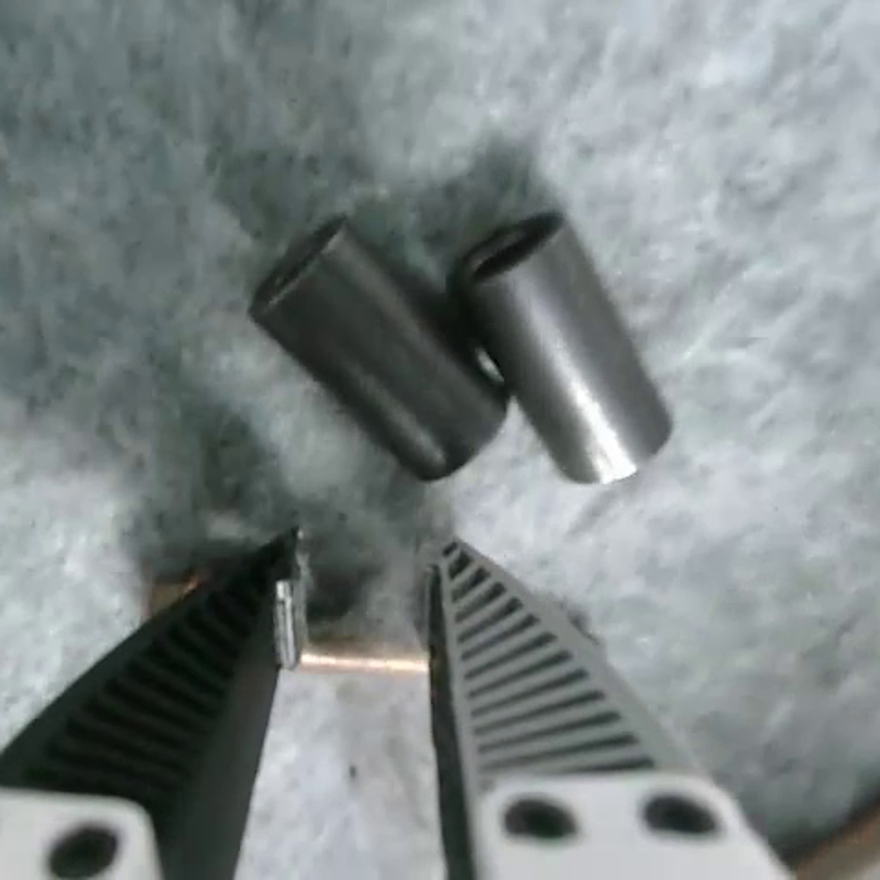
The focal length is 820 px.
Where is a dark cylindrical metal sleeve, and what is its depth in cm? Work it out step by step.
Position in the image: (347, 316)
Endpoints: (286, 255), (480, 448)
Apparent span = √((480 - 286)² + (448 - 255)²) = 274 px
Physical span ≈ 3.8 cm
Depth = focal length · physical span / apparent span = 820 · 3.8 / 274 = 11.4 cm
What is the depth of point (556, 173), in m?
0.12
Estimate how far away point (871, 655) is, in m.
0.15
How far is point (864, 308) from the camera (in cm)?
13.2
